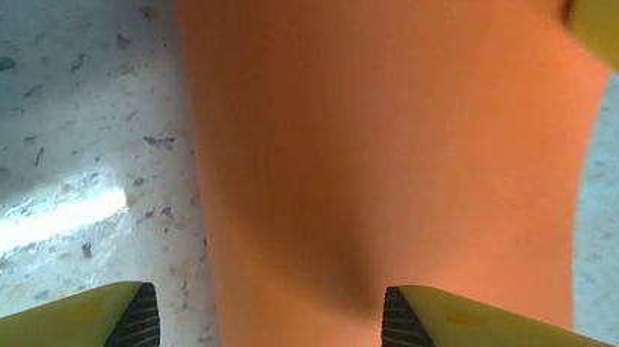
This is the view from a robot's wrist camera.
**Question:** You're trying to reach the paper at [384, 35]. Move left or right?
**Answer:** right

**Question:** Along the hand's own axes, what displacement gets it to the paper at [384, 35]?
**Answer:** right by 0.6 inches, up by 1.6 inches, forward by 0.5 inches

